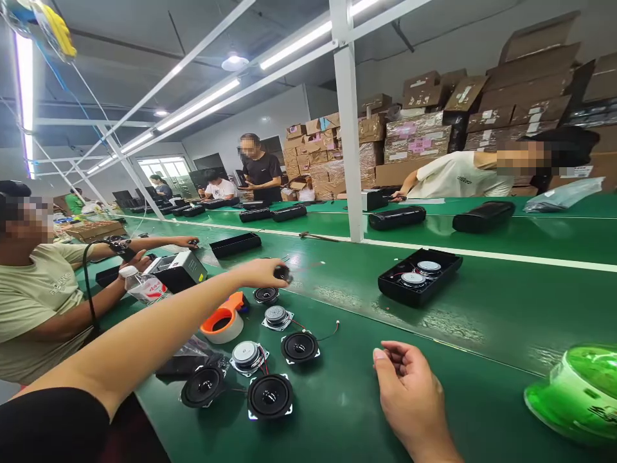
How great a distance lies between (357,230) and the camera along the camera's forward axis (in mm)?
815

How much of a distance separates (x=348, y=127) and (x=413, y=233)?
28.87 inches

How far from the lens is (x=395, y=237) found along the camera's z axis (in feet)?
3.436

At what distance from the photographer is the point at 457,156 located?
1228mm

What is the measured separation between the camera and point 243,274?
1.215 feet

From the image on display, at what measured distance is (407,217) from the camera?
3.116 feet

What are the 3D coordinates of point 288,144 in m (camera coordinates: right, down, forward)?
(-0.438, -2.392, 4.181)

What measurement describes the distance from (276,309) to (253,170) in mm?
1853

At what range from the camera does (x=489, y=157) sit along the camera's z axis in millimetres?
1219

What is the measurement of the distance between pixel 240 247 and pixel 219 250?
9.3 centimetres

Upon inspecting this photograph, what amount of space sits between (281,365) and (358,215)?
638mm

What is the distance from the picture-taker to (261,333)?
449 mm

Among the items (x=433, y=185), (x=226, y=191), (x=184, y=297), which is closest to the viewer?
(x=184, y=297)

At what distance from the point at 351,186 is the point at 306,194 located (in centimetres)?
383.4

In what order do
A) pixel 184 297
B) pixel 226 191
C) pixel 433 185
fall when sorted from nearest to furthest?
1. pixel 184 297
2. pixel 433 185
3. pixel 226 191

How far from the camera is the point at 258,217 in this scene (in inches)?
53.80

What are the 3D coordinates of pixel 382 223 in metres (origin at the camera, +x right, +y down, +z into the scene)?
(0.318, -0.046, 0.924)

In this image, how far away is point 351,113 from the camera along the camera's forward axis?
59.1 centimetres

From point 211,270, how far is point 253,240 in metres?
0.252

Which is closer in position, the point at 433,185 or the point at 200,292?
the point at 200,292

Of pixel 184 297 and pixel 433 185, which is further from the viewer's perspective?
pixel 433 185

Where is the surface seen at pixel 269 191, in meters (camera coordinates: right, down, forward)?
(-0.395, -0.524, 1.961)

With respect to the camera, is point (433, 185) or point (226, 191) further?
point (226, 191)
